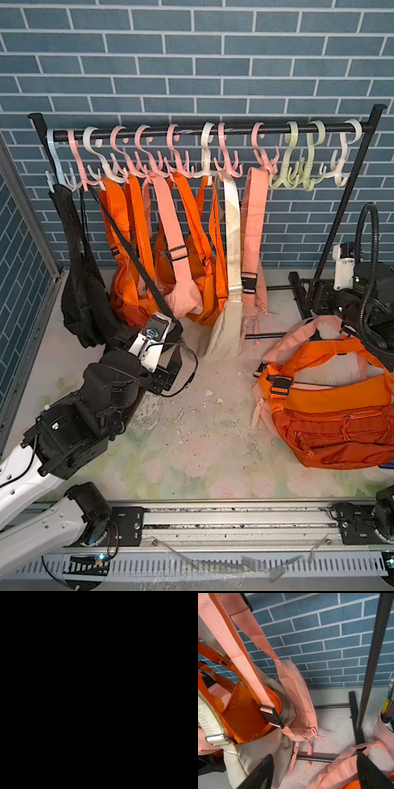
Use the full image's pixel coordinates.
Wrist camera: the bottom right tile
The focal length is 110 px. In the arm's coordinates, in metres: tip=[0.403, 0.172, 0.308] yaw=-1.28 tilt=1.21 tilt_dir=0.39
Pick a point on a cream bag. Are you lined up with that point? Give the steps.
Cream bag: pixel (255, 755)
Spot straight below the gripper: (339, 788)
Offset right in the image ≈ -0.149 m
Offset up in the image ≈ 0.037 m
Image right, in the arm's axes = (cos(yaw), sin(yaw)) = (cos(-1.28), sin(-1.28)) = (0.287, -0.958)
Image up, in the arm's axes = (-sin(yaw), cos(yaw)) = (0.958, 0.287)
Move = offset right × image right + offset up × image up = -0.149 × (0.287, -0.958) + 0.037 × (0.958, 0.287) = (-0.007, 0.153) m
New position = tip + move = (0.403, 0.172) + (-0.007, 0.153) = (0.396, 0.325) m
Distance to move = √((-0.007)² + 0.153²) = 0.153 m
Lined up (within 0.02 m)? 0.153 ≥ 0.02, so no
